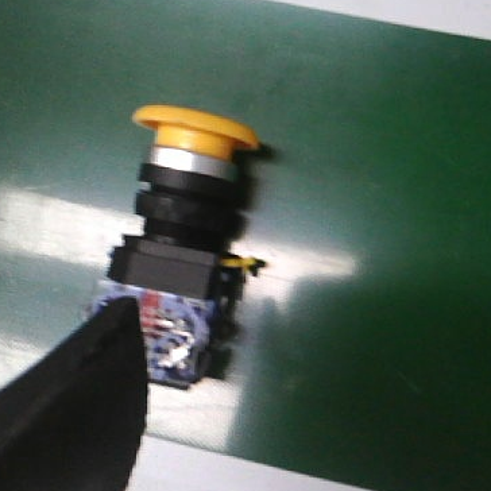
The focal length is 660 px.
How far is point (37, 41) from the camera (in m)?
0.234
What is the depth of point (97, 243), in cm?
21.9
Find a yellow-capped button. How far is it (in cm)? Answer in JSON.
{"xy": [193, 130], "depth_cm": 19.3}
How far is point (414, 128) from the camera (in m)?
0.223
